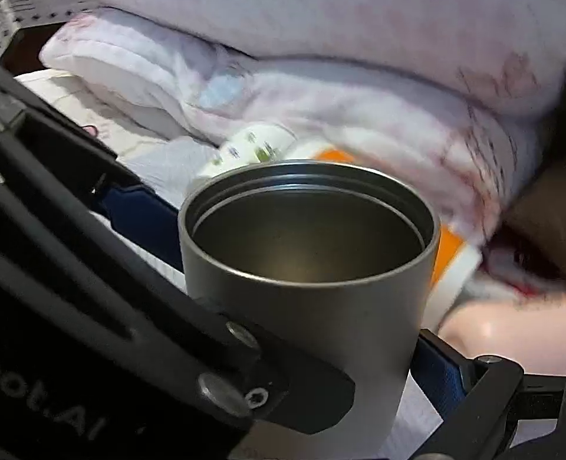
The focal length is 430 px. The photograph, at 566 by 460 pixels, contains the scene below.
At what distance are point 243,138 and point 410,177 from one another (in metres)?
0.13

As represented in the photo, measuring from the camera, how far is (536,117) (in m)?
0.39

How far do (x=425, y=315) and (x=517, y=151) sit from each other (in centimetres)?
22.8

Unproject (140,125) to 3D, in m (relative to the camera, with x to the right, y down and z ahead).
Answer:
(-0.174, -0.127, 0.501)

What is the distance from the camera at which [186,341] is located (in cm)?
6.2

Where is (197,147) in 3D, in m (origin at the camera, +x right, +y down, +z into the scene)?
(-0.086, -0.082, 0.428)

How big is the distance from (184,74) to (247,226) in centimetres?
35.8

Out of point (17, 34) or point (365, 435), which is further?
point (17, 34)

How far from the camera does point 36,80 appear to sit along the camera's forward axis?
58.6cm

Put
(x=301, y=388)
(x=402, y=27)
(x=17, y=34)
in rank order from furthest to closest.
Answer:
(x=17, y=34), (x=402, y=27), (x=301, y=388)

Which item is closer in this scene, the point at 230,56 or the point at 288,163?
the point at 288,163

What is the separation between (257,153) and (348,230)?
7.28 inches

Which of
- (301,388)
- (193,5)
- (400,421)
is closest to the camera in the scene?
(301,388)

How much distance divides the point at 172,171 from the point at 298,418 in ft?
1.06

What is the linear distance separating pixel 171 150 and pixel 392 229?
33.9 centimetres

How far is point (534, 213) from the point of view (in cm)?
34.6

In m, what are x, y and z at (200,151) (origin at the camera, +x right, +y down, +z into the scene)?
(-0.081, -0.077, 0.422)

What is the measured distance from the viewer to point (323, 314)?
3.57 inches

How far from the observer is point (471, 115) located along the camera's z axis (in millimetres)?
330

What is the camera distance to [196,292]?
106 millimetres

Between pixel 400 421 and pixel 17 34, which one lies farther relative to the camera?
pixel 17 34

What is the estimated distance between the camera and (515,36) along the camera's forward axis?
26.0 cm

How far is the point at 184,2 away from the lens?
40.1 cm
